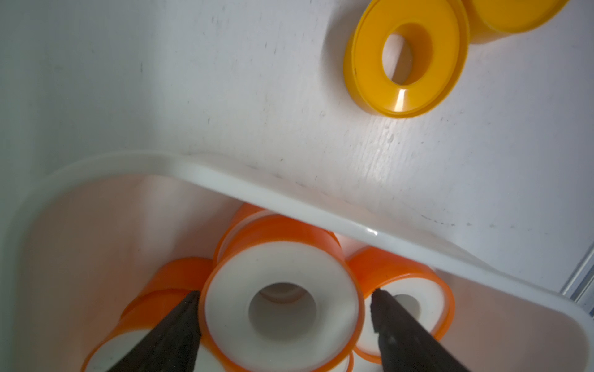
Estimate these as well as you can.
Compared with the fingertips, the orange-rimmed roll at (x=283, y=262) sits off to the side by 0.4 cm to the left.
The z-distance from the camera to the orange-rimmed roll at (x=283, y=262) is 8.5 cm.
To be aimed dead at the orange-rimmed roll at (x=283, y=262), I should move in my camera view up.
